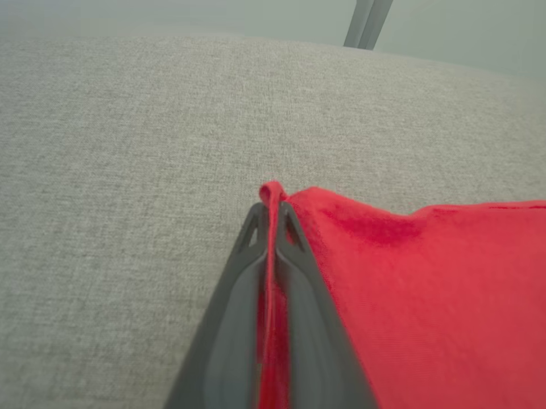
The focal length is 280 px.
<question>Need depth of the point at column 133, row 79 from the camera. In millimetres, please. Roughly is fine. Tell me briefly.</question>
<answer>Close to 172 mm.</answer>
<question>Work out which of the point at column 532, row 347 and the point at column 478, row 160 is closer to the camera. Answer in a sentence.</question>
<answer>The point at column 532, row 347 is closer.</answer>
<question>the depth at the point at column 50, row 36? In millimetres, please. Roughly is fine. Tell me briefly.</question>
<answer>Roughly 202 mm from the viewpoint.</answer>
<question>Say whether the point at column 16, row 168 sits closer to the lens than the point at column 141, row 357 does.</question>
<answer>No</answer>
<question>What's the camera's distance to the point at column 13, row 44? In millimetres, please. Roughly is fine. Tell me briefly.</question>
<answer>Somewhere near 190 mm.</answer>
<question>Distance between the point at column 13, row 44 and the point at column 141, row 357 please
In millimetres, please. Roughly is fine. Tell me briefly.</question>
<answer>Best guess: 253 mm.</answer>
